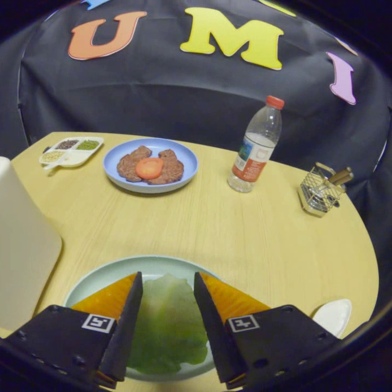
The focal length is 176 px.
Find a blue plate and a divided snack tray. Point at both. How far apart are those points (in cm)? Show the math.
Blue plate: pixel (185, 155), depth ≈ 41.5 cm
Divided snack tray: pixel (71, 150), depth ≈ 39.3 cm
Difference in the image plane ≈ 30.1 cm
Depth difference = 41.5 - 39.3 = 2.2 cm
Total distance = sqrt(difference in the image plane^2 + depth difference^2) = sqrt(30.1^2 + 2.2^2) = 30.2 cm
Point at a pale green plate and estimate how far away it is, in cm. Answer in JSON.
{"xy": [102, 275], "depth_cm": 17.8}
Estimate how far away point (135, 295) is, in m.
0.11
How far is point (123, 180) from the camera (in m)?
0.34
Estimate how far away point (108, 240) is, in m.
0.24
